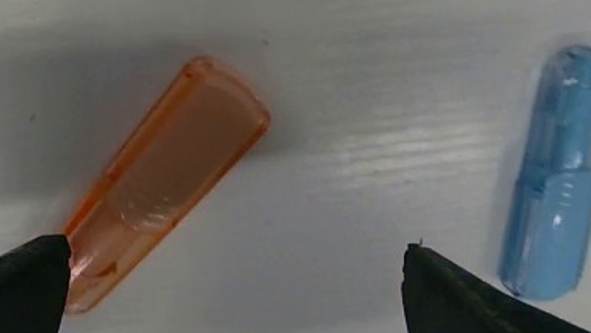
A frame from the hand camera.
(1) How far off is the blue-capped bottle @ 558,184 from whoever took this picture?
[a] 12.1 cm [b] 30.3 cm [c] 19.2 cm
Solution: c
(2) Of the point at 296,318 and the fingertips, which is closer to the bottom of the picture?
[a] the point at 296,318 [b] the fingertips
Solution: a
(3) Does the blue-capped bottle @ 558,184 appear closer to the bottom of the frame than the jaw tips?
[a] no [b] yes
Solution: a
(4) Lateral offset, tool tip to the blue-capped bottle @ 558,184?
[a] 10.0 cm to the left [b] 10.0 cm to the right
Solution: b
